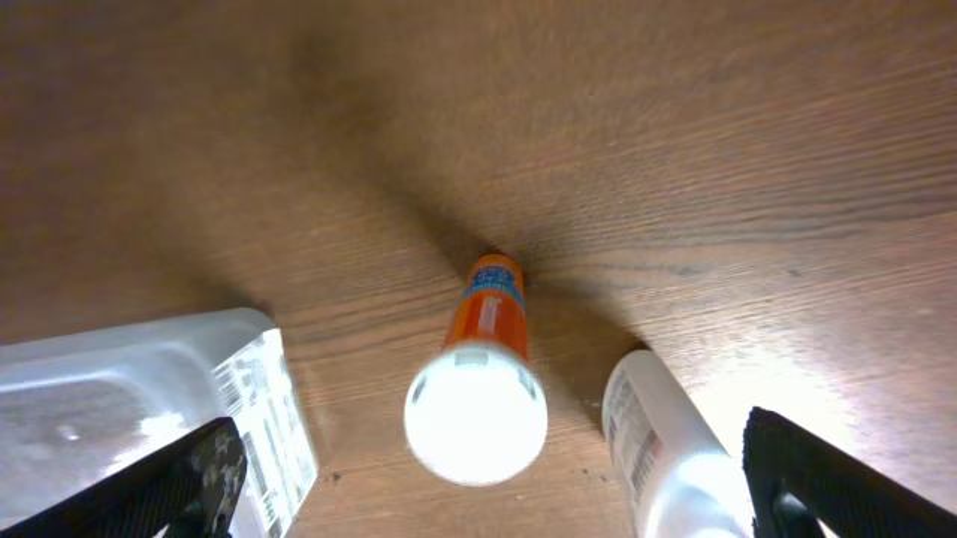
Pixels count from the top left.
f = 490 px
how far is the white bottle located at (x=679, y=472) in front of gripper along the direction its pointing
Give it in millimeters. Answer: 48 mm
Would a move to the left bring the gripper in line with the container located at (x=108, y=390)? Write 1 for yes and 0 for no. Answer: 1
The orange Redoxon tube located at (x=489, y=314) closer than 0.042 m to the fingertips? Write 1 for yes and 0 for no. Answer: 0
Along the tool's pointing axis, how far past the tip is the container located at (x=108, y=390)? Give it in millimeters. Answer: 152 mm
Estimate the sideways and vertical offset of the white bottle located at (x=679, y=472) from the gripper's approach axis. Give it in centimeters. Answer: 6.9 cm to the right, 5.9 cm down
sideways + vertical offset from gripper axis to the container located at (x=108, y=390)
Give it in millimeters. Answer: 215 mm to the left, 111 mm down
